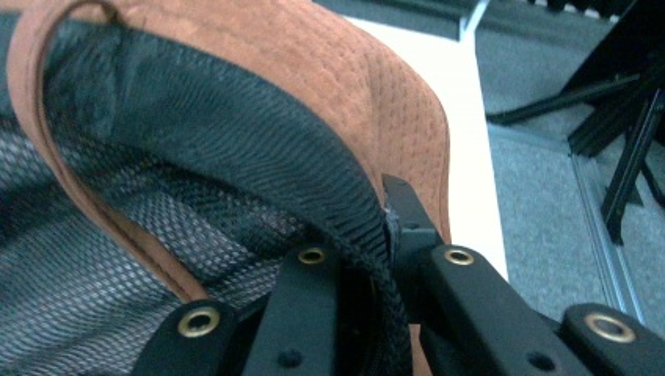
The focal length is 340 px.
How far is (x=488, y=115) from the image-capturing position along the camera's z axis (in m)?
1.19

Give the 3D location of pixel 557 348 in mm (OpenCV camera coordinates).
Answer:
(34, 24, 50)

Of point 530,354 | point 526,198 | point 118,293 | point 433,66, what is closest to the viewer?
point 530,354

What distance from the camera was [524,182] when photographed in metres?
1.08

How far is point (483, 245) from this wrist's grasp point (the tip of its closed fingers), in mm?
151

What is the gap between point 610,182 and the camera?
111.2 cm

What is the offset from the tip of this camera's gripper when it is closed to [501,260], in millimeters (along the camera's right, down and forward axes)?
(102, 39, 110)

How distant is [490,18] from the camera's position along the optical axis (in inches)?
64.67

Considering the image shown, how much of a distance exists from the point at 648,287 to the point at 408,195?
48.02 inches

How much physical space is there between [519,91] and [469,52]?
46.15 inches

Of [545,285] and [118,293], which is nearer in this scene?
[118,293]

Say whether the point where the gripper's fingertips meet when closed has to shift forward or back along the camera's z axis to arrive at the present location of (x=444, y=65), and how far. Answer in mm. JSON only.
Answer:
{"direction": "forward", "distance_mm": 227}

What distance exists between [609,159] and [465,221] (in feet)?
4.17

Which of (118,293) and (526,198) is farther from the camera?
(526,198)

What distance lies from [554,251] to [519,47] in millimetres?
1012

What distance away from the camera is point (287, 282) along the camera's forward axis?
6.8 cm

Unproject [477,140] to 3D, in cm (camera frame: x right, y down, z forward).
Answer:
(12.2, -4.1, 28.3)

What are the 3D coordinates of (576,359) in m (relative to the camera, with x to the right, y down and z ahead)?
(0.035, 0.024, 0.048)

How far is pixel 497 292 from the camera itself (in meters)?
0.06

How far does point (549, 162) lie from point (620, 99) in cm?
25.3

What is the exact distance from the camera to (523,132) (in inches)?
47.16

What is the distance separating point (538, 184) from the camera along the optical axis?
108.2 centimetres

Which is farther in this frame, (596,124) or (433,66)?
(596,124)

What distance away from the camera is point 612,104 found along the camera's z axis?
3.353 feet

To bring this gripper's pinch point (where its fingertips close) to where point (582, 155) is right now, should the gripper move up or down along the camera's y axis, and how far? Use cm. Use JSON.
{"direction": "up", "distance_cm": 12.2}

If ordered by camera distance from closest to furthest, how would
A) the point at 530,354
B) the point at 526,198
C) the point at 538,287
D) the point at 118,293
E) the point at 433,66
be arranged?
1. the point at 530,354
2. the point at 118,293
3. the point at 433,66
4. the point at 538,287
5. the point at 526,198

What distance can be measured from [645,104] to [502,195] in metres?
0.45
